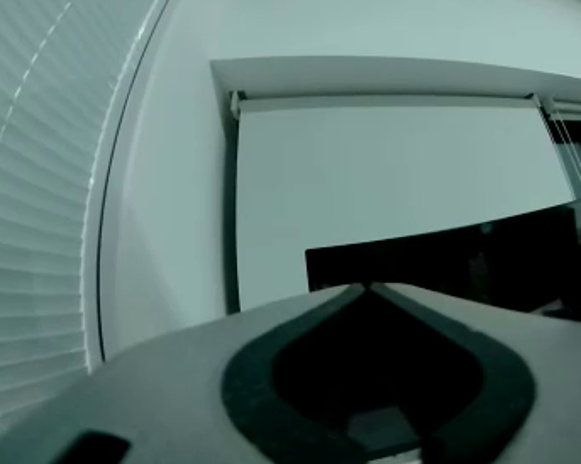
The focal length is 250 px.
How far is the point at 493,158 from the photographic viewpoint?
2.255ft

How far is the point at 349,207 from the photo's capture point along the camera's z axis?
715 mm

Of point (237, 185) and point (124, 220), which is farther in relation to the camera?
point (237, 185)

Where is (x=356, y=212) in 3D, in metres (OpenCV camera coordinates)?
(0.185, -0.052, 0.712)

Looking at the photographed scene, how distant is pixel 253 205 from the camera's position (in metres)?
0.739

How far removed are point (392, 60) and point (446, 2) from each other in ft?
1.655

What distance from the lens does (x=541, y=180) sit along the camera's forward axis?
2.166 ft

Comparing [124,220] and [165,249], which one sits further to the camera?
[165,249]

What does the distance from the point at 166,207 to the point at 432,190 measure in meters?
0.705

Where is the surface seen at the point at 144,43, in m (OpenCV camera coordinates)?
(-0.290, -0.318, 0.379)

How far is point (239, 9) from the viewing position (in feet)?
2.227

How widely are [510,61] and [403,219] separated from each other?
745 millimetres

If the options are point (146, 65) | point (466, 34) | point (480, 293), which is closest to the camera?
point (480, 293)

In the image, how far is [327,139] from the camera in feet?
2.438

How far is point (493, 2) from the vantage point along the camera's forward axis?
619mm

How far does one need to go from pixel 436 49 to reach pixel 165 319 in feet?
3.330

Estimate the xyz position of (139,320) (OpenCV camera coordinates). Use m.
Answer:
(-0.233, 0.143, 0.396)

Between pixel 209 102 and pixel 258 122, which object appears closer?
pixel 209 102

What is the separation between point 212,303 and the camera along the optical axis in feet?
2.249

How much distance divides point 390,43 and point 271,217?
2.155ft

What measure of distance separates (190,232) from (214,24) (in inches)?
24.20

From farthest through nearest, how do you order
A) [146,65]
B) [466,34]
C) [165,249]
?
[466,34] > [165,249] > [146,65]

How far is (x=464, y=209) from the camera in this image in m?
0.681
